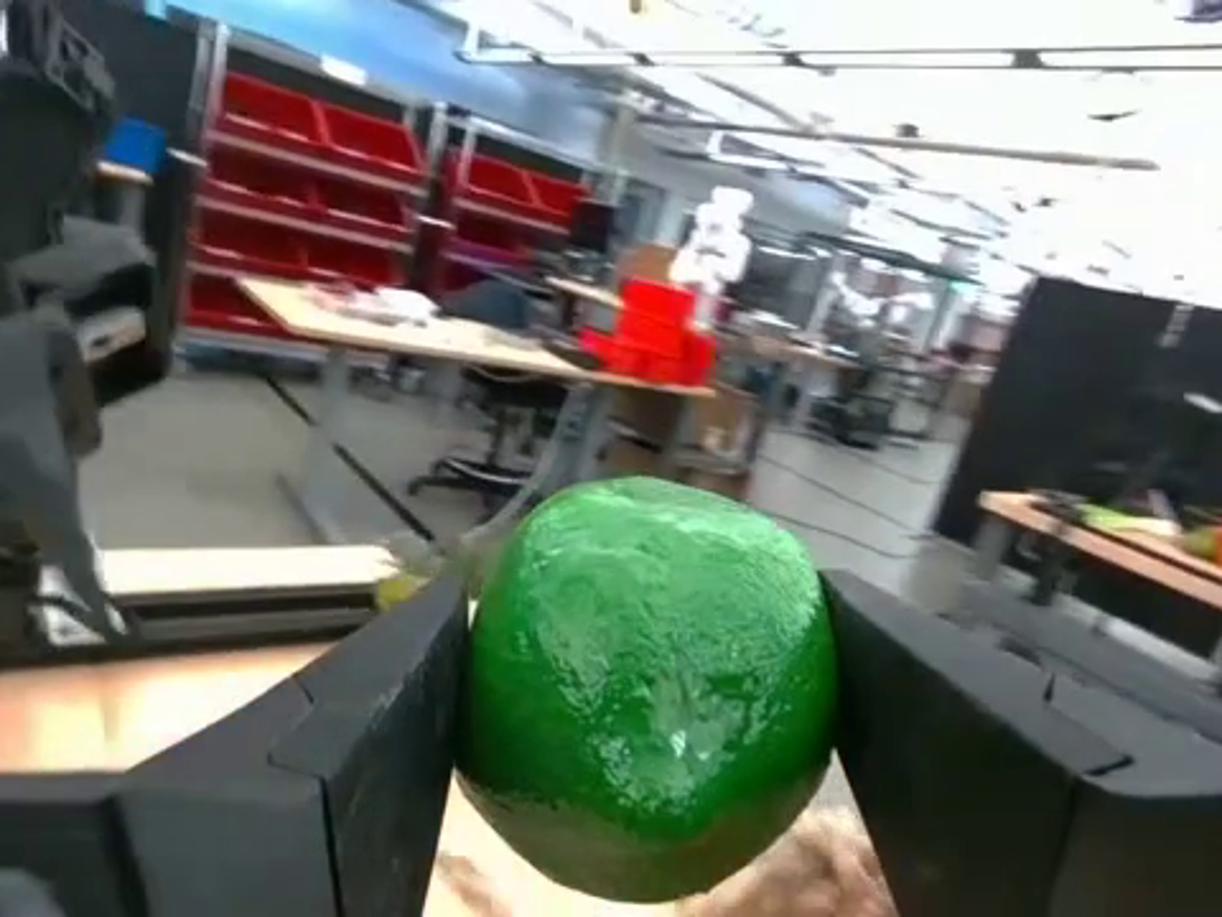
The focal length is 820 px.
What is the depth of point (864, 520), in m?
4.434
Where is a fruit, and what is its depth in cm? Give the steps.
Pixel: (650, 666)
Edge pixels: (469, 674), (834, 708)
Size in pixels = √((834 - 469)² + (708 - 674)²) = 367 px
Real size ≈ 4.0 cm
Depth = focal length · real size / size in pixels = 820 · 4.0 / 367 = 8.9 cm
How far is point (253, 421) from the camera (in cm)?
358.3
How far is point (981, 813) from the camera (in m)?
0.069
